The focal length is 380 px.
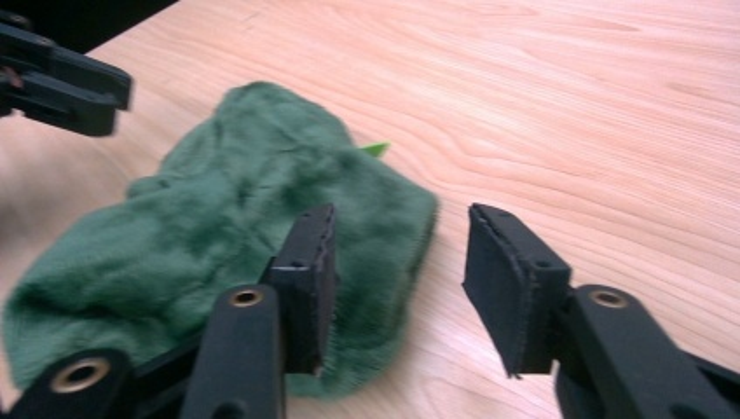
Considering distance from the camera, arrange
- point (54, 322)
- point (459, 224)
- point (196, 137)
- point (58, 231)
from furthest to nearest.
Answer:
point (58, 231)
point (196, 137)
point (459, 224)
point (54, 322)

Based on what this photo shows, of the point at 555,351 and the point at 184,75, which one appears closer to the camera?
the point at 555,351

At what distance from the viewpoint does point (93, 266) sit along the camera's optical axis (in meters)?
0.13

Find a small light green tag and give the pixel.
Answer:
(376, 149)

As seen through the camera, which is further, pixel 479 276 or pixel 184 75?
pixel 184 75

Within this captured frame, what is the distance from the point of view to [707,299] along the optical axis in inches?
5.80

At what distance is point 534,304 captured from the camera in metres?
0.07

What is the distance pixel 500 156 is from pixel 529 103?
0.05 meters

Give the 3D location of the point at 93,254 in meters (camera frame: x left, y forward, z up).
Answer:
(0.099, 0.135, -0.016)

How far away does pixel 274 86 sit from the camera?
0.660ft

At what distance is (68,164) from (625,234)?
38.0cm

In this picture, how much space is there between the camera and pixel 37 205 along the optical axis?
10.76 inches

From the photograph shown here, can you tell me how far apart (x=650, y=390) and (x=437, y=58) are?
0.27m

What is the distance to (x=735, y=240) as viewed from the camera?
0.16 m

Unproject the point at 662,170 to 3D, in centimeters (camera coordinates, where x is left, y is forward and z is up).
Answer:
(-14.6, 18.7, 1.9)

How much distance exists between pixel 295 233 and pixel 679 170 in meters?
0.20

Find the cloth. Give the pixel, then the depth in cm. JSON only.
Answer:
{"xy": [236, 219], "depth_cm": 14.9}

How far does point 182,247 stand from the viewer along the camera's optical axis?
0.473 ft

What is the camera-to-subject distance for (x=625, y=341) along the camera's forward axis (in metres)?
0.06
